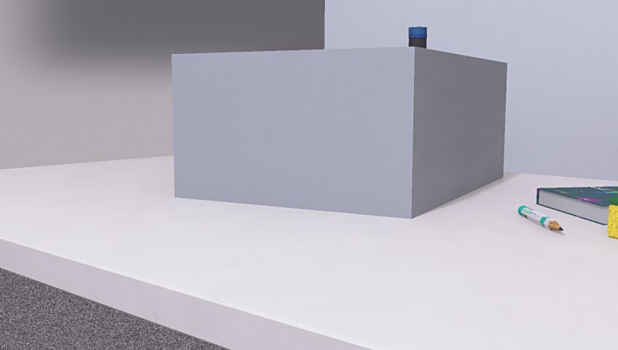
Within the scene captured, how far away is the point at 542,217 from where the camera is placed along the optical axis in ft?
2.143

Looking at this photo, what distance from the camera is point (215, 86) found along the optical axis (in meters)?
0.792

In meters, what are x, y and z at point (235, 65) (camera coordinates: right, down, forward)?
(-0.083, -0.122, 0.777)

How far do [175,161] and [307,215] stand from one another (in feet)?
0.668

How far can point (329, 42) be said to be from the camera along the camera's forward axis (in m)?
1.735

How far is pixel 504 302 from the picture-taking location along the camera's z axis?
417mm

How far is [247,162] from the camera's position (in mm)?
782

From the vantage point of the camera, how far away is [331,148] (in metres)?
0.730

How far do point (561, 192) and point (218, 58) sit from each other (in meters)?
0.406

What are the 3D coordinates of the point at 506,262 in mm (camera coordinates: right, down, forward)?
(147, 65, 516)

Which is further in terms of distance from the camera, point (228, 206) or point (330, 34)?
point (330, 34)

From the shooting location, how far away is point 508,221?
68.5 cm

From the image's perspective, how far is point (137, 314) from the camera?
47.8 cm

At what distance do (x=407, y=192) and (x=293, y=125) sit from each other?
145mm

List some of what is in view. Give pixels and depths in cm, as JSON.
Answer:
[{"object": "pencil", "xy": [539, 218], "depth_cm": 65.8}]

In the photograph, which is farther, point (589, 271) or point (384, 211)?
point (384, 211)

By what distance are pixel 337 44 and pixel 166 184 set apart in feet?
2.884

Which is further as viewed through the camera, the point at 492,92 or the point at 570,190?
the point at 492,92
